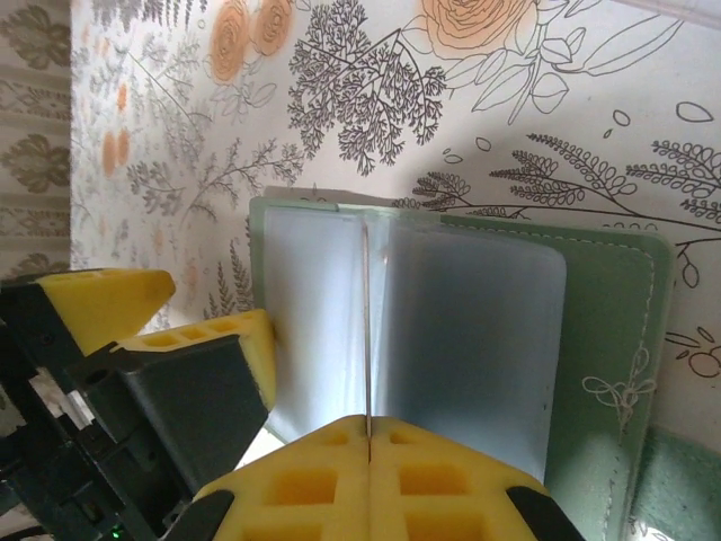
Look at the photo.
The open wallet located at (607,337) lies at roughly 9.6 centimetres from the camera.
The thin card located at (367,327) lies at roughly 12.6 centimetres from the camera.
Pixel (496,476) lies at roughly 6.6 centimetres from the camera.
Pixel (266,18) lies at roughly 19.7 centimetres from the camera.
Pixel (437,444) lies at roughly 7.6 centimetres from the camera.
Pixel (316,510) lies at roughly 5.9 centimetres from the camera.
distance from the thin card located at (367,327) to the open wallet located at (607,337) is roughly 6.0 centimetres
